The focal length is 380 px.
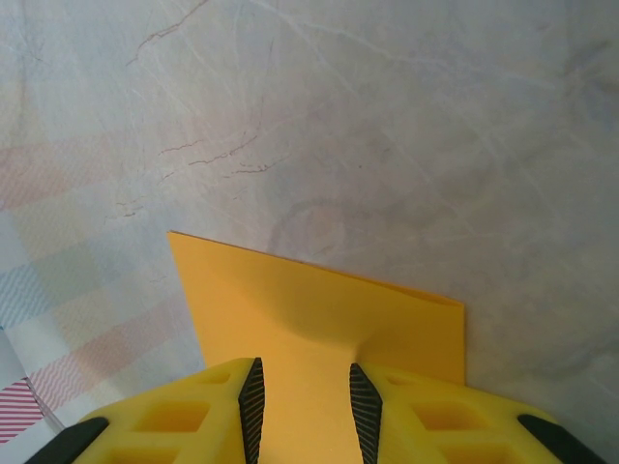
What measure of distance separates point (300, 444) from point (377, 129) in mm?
104

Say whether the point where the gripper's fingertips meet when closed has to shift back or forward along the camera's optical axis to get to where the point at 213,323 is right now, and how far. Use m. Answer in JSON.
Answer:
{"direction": "forward", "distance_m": 0.035}

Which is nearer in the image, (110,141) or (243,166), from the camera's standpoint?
(243,166)

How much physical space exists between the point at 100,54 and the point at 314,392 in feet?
0.376

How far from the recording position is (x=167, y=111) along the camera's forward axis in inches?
3.89

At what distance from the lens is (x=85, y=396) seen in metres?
0.327

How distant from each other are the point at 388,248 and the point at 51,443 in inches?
2.50

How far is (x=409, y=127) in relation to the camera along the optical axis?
0.060 metres

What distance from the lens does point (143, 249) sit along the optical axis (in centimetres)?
14.0

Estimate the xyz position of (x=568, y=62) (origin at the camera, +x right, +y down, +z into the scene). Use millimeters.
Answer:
(32, -21, 45)

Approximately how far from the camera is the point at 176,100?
0.095 meters

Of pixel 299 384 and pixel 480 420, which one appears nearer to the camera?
pixel 480 420

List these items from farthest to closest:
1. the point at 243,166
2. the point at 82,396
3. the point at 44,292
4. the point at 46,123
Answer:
the point at 82,396 > the point at 44,292 > the point at 46,123 > the point at 243,166

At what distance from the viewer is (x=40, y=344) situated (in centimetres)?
38.0

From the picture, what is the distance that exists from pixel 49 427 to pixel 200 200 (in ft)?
2.426

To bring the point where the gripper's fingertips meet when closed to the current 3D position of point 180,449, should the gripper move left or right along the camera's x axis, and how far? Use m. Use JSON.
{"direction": "left", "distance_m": 0.020}

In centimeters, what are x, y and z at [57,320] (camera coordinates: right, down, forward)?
(-18.5, 6.5, 28.2)

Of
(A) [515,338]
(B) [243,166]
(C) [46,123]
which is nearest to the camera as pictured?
(A) [515,338]

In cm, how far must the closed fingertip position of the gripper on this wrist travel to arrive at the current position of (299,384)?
1.7

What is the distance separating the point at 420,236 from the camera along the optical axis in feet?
0.218

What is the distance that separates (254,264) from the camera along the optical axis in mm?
100

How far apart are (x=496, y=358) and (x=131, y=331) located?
16.9 centimetres

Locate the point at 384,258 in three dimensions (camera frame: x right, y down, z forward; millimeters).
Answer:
(15, 5, 73)

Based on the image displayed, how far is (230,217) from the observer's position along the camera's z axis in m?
0.099

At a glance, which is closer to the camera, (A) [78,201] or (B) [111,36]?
(B) [111,36]

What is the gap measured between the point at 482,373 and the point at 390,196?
0.120 ft

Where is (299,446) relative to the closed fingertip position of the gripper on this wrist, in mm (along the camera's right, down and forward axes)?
(-3, 34, 29)
